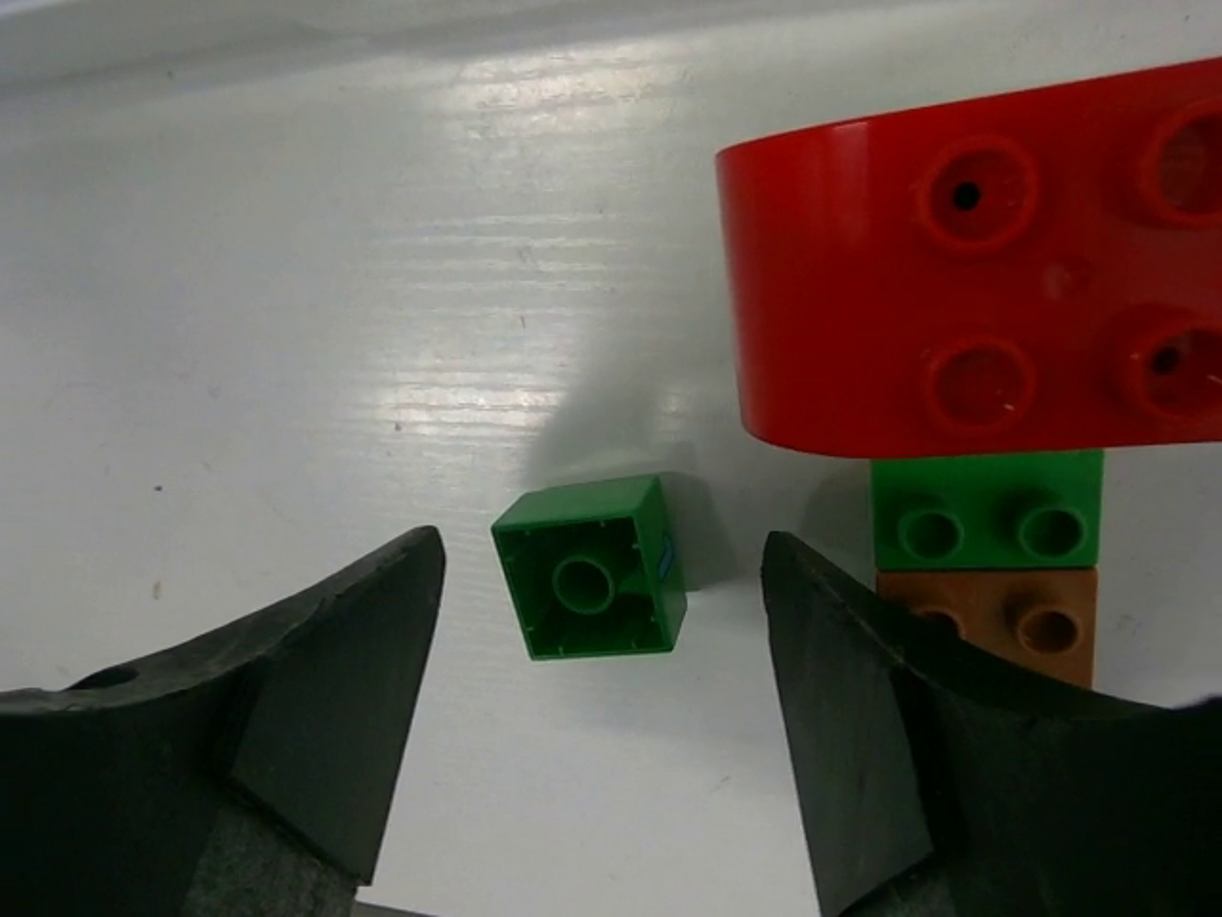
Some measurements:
After a horizontal flip of the picture, which one should I tell a viewer is the leftmost, the small orange-brown brick at (1028,616) or the small green square brick at (587,549)? The small orange-brown brick
If the image were rotated by 180 degrees, would the small orange-brown brick at (1028,616) lie to the right or left of the small green square brick at (587,549)? Left
